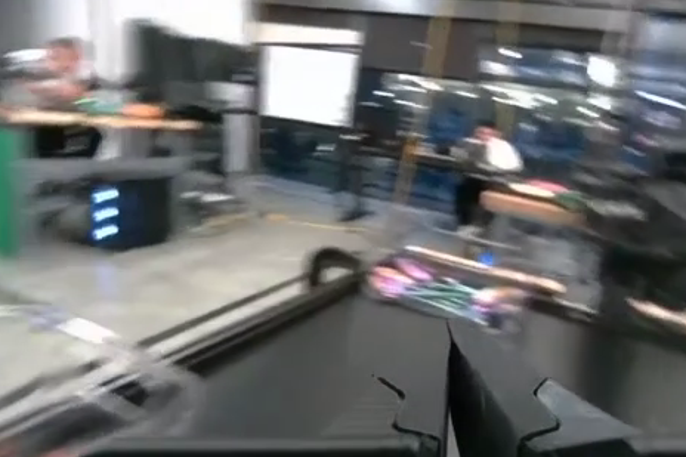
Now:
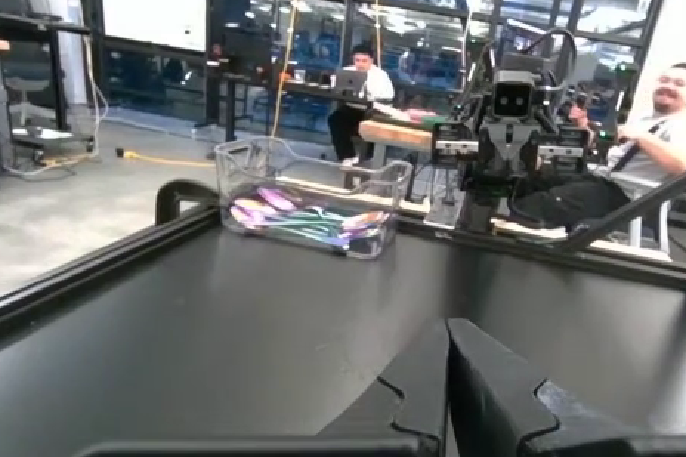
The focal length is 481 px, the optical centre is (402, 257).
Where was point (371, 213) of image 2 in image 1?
[504, 288]
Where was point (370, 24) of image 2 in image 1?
[495, 100]
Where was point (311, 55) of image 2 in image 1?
[436, 129]
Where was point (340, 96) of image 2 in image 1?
[463, 167]
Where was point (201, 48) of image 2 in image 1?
[341, 124]
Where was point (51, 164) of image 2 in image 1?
[210, 223]
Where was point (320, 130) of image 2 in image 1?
[441, 199]
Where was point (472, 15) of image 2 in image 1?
[602, 90]
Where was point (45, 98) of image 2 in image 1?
[210, 167]
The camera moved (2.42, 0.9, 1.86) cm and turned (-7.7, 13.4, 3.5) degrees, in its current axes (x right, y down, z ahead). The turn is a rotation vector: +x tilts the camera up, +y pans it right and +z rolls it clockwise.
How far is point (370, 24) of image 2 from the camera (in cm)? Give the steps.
Match in image 1: (495, 100)
Lens distortion: small
Corrected for the turn = (495, 100) rotated by (7.7, -13.4, -3.5) degrees = (371, 25)
Parallax in x = 371 − 370 = 1 px, too small to triangulate
Estimated depth ≈ 353.6 cm
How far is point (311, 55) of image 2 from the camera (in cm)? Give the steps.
Match in image 1: (436, 129)
Lens distortion: small
Corrected for the turn = (436, 129) rotated by (7.7, -13.4, -3.5) degrees = (311, 56)
Parallax in y = 56 − 55 = 1 px, too small to triangulate
Estimated depth ≈ 364.5 cm
